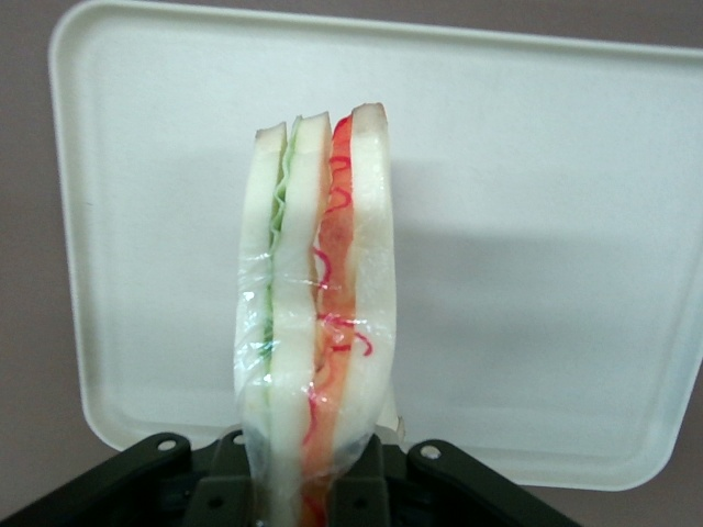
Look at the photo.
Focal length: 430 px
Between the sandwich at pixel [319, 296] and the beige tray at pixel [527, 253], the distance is 18.0 centimetres.
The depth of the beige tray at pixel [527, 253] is 25.0 centimetres.
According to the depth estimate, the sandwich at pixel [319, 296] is 10.9 centimetres from the camera.
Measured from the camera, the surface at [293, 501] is 9.7 centimetres away.
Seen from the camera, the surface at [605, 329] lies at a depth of 26.2 centimetres.
